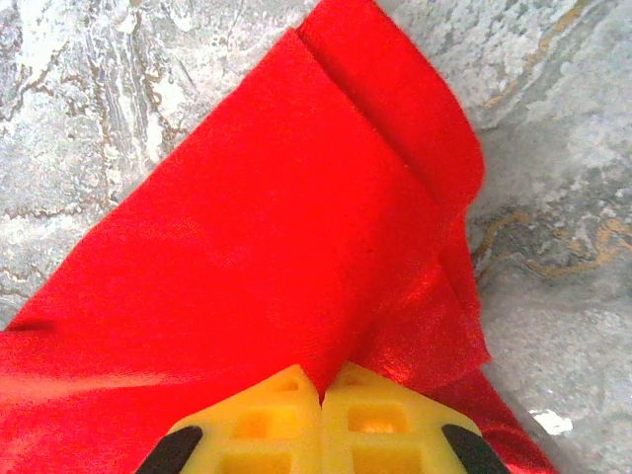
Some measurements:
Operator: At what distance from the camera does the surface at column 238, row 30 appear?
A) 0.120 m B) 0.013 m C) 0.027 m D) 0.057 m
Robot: A
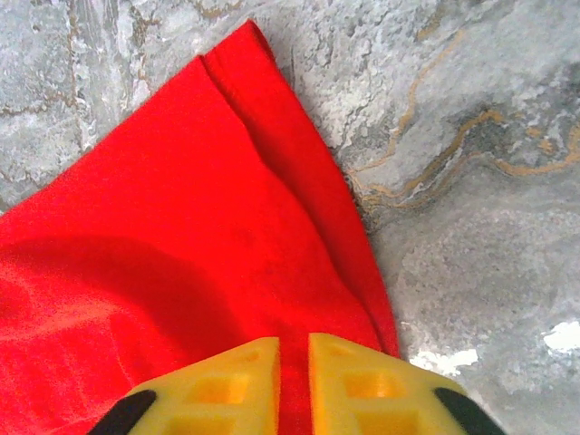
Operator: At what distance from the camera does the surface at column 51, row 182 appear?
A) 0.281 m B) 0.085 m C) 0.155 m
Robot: C
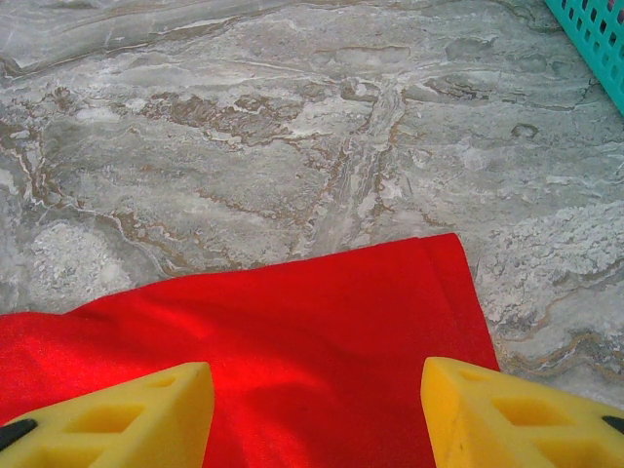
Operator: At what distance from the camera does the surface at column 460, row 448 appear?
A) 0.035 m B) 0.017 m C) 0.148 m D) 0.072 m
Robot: D
